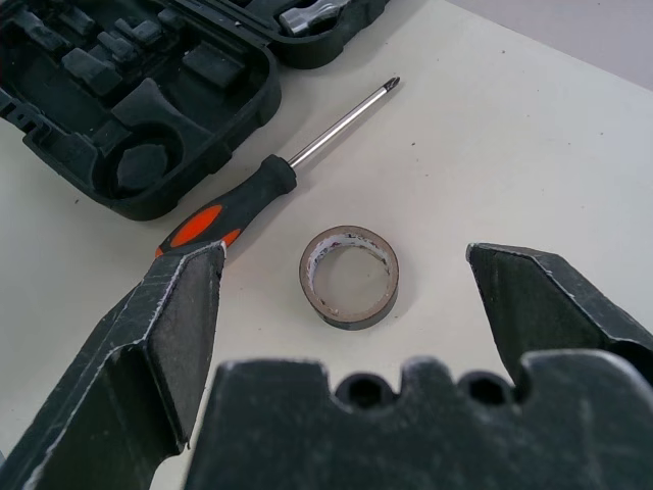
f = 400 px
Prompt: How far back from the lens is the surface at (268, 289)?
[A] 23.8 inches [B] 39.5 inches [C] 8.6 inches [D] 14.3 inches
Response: [C] 8.6 inches

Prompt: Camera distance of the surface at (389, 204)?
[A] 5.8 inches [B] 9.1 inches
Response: [B] 9.1 inches

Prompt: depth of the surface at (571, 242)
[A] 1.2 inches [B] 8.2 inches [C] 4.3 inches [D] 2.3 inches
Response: [B] 8.2 inches

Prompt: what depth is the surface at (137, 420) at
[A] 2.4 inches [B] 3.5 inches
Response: [A] 2.4 inches

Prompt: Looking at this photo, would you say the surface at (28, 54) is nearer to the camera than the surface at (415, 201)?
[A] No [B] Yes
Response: [A] No

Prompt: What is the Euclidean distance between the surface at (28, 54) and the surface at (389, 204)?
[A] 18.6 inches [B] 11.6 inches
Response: [B] 11.6 inches

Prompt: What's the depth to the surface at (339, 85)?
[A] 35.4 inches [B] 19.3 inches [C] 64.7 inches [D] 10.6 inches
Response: [D] 10.6 inches

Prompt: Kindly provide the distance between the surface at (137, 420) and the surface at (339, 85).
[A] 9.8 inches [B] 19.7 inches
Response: [A] 9.8 inches

